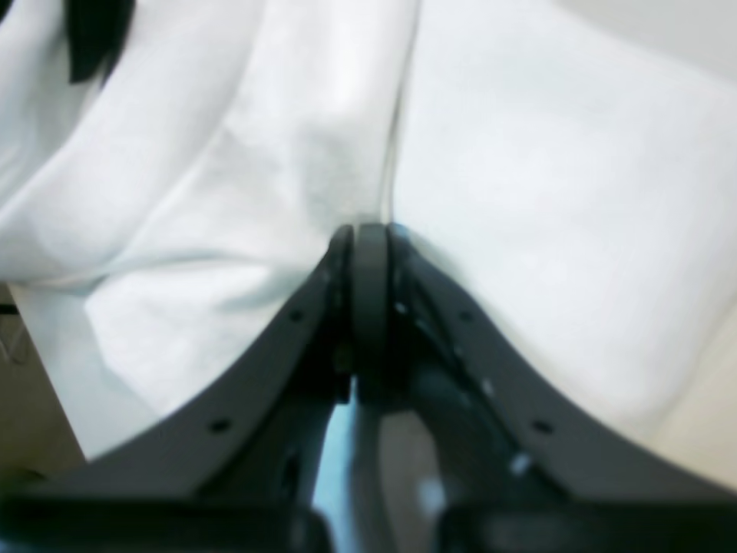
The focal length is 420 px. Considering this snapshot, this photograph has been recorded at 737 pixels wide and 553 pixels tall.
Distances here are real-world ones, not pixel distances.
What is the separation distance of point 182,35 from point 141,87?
0.85 inches

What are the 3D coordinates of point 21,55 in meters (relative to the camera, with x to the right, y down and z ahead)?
(-0.115, -0.074, 0.150)

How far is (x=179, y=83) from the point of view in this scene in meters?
0.143

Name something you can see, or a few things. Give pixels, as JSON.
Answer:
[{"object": "t-shirt", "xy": [566, 193]}]

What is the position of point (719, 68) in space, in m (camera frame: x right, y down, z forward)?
(0.094, -0.056, 0.104)

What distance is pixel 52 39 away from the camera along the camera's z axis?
0.151 metres

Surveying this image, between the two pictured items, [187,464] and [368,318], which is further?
[368,318]

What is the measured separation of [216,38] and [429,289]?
0.115 meters

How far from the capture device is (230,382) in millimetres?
68

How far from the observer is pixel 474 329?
7.8 cm

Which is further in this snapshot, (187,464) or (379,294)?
(379,294)

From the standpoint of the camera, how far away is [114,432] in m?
0.151

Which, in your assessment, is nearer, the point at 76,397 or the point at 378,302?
the point at 378,302

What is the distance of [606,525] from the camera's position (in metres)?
0.037

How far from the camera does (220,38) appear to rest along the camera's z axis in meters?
0.142

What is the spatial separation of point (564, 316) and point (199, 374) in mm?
107

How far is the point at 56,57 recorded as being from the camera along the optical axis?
0.154m

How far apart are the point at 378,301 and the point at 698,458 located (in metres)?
0.094
